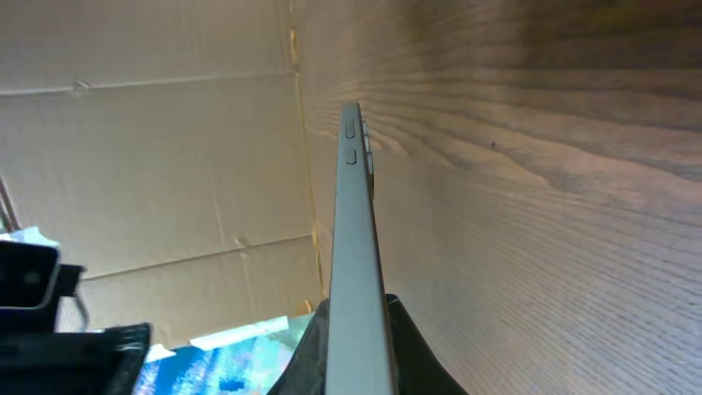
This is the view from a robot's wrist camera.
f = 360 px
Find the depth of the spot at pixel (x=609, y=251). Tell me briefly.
Seen from the camera, the spot at pixel (x=609, y=251) lies at a depth of 15.2 cm.
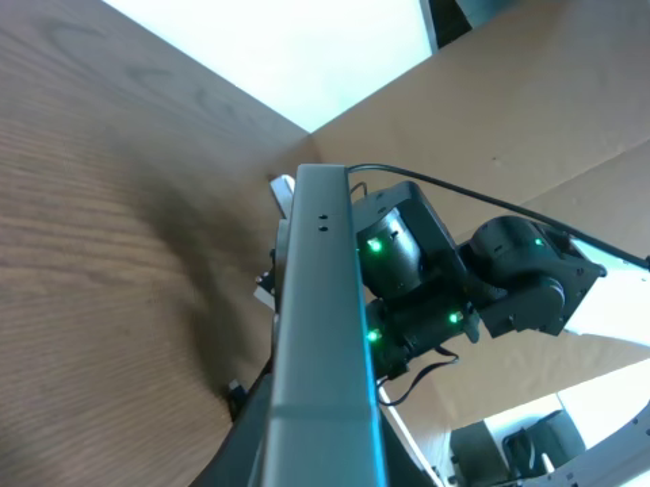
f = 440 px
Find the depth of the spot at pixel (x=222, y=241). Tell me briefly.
Seen from the camera, the spot at pixel (x=222, y=241) lies at a depth of 50.1 cm.
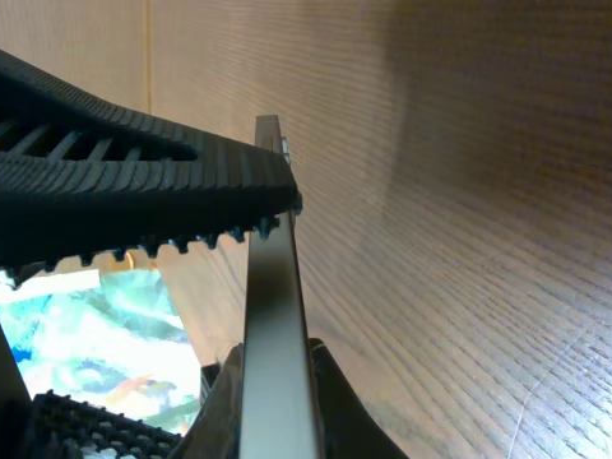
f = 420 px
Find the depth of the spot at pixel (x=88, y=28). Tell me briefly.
Seen from the camera, the spot at pixel (x=88, y=28) lies at a depth of 55.7 cm.
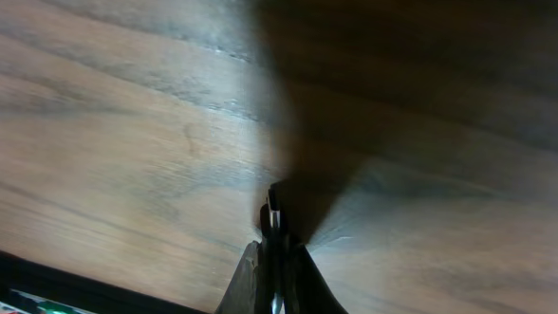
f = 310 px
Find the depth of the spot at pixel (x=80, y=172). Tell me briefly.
Seen from the camera, the spot at pixel (x=80, y=172) lies at a depth of 9.0 cm.
